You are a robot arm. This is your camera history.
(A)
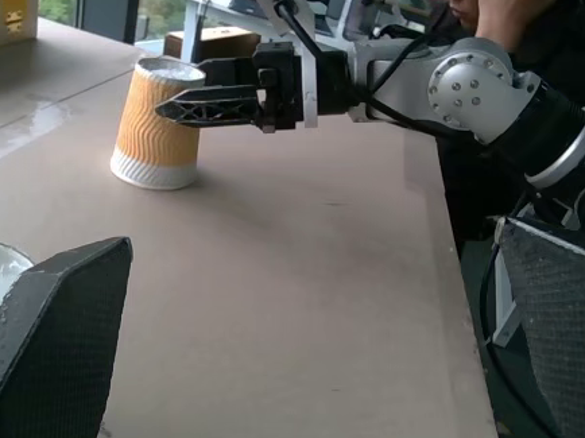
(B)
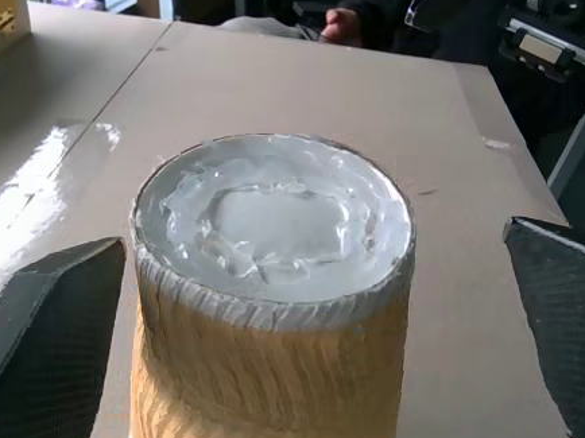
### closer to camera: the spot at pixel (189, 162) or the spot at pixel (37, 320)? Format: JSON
{"value": "spot at pixel (37, 320)"}

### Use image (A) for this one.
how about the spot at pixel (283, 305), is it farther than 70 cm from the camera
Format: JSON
{"value": false}

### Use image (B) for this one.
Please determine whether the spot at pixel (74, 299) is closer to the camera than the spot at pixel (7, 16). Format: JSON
{"value": true}

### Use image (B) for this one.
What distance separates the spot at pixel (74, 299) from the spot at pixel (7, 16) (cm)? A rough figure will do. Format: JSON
{"value_cm": 54}

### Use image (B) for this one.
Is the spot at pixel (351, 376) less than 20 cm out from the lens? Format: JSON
{"value": true}

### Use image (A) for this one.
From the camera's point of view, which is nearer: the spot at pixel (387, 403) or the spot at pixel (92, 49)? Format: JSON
{"value": "spot at pixel (387, 403)"}

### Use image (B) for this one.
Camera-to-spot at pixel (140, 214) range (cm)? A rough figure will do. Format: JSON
{"value_cm": 9}

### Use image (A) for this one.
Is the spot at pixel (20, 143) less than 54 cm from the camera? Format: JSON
{"value": true}

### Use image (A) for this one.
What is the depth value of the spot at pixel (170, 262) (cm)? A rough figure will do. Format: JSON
{"value_cm": 33}

